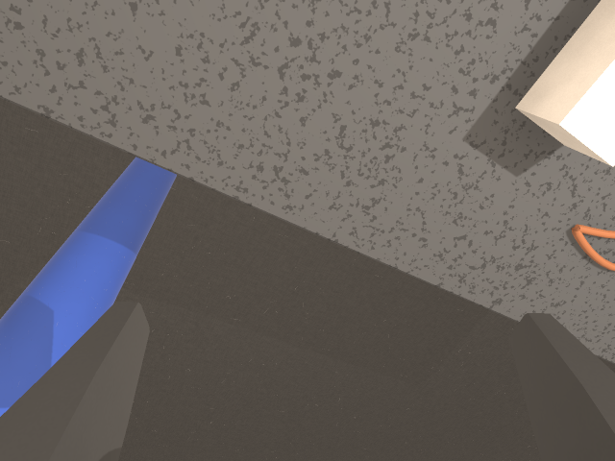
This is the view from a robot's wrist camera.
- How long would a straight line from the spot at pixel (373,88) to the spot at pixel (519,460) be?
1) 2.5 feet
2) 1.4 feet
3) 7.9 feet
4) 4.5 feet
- 3
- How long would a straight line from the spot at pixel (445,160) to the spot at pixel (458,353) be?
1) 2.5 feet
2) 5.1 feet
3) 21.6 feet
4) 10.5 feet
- 2
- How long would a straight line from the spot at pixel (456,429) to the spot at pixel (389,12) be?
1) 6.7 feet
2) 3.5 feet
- 1
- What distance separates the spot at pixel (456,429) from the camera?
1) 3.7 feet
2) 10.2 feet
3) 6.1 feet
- 3
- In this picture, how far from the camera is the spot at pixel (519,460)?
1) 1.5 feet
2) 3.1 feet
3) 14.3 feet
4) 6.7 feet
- 4
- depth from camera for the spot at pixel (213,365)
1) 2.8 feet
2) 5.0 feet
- 2
